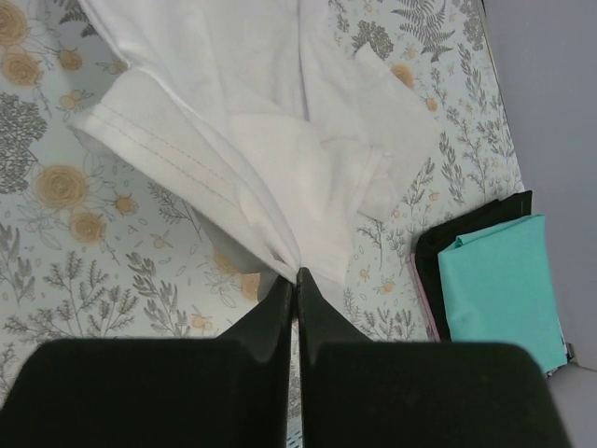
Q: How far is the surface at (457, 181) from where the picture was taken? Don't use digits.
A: Twenty inches.
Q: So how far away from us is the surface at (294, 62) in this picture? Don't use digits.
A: Sixteen inches.
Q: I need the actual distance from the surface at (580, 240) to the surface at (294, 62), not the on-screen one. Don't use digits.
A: Twenty inches.
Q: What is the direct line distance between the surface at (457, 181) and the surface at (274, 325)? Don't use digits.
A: Twenty inches.
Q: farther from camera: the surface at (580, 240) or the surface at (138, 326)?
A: The surface at (580, 240).
